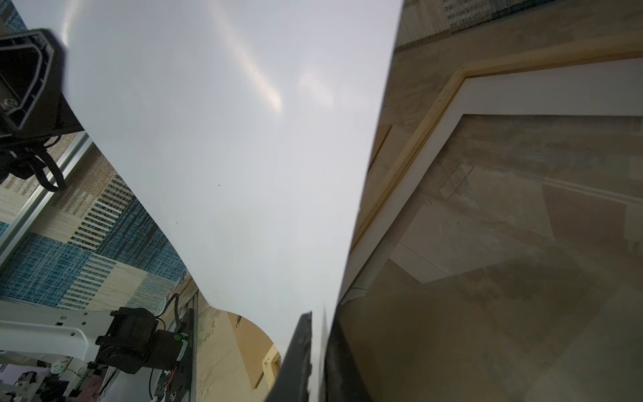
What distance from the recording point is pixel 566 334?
0.137 metres

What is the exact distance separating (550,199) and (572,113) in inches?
3.11

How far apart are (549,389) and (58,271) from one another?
0.977m

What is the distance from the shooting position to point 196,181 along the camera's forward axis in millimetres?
145

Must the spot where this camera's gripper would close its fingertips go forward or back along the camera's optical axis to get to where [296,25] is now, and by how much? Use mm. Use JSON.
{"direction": "back", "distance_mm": 23}

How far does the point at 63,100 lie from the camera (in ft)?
0.597

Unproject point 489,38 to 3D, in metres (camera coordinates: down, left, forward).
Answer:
(-0.203, -0.233, 0.304)

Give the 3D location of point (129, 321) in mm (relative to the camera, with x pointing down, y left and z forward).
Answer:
(216, 356, 424)

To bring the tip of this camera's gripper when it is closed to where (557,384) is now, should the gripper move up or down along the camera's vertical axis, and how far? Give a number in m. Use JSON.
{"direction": "down", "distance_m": 0.050}

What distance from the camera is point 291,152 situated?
0.094 meters

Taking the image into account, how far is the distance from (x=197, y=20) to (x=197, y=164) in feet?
0.227

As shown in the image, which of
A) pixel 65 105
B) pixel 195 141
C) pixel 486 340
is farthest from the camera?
pixel 65 105

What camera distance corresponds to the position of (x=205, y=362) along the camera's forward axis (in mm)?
409

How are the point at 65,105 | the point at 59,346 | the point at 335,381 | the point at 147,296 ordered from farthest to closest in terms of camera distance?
1. the point at 147,296
2. the point at 59,346
3. the point at 65,105
4. the point at 335,381

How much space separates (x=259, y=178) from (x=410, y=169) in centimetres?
22.7

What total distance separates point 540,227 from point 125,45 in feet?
1.003

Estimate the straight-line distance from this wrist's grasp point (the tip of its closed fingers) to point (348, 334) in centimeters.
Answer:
17.0

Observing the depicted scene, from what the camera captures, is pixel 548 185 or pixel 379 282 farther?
pixel 379 282

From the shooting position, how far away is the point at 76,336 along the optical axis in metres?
0.369

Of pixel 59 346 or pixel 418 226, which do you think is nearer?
pixel 418 226

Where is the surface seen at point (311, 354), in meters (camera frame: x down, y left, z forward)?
(0.047, 0.002, 0.073)

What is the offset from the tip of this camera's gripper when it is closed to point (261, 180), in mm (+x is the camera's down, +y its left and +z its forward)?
(-59, 27, 18)

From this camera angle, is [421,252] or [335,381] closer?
[335,381]

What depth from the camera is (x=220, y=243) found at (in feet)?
0.531

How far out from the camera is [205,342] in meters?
0.445

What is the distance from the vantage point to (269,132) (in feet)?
0.326

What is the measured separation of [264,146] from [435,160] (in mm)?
234
